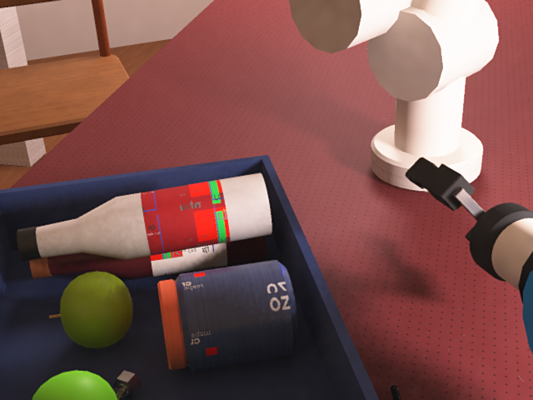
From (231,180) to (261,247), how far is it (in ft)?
0.28

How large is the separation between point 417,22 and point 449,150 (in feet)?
0.57

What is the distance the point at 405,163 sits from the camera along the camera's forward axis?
0.91 m

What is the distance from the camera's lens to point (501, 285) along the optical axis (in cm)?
75.7

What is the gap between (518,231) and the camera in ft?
1.93

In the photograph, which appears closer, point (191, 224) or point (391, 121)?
point (191, 224)

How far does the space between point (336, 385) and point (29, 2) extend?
1592 millimetres

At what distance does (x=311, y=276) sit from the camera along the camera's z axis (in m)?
0.66

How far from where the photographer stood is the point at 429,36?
826 millimetres

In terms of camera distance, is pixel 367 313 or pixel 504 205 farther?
pixel 367 313

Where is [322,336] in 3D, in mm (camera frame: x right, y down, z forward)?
(47, 114, 650)

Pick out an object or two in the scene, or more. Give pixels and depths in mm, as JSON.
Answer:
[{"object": "jar", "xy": [228, 315], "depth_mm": 625}]

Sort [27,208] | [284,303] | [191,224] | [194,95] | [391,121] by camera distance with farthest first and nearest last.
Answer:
[194,95]
[391,121]
[27,208]
[191,224]
[284,303]

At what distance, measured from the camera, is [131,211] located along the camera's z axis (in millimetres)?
702

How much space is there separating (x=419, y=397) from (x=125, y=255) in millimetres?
288

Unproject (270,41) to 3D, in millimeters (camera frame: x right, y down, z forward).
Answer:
(7, -293, 1428)

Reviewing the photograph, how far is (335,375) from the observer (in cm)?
62.1

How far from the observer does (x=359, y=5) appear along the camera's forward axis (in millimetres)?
789
